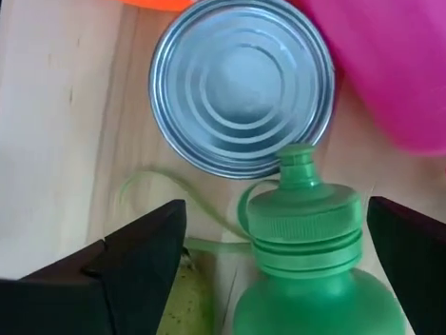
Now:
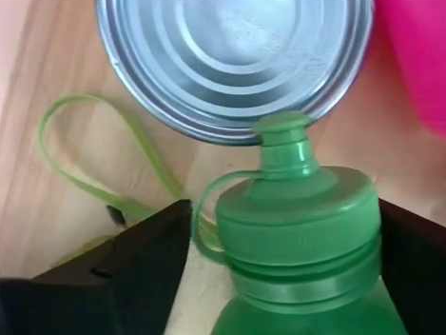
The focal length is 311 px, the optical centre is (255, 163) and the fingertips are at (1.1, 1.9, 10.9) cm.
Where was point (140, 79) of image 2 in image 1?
[185, 144]
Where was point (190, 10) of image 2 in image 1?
[210, 93]
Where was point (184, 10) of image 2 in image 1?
[206, 94]
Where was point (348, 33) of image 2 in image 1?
[320, 89]
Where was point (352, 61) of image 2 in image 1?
[326, 106]
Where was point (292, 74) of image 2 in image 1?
[286, 122]
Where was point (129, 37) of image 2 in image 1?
[173, 116]
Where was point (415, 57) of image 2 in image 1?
[373, 100]
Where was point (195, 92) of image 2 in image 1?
[224, 147]
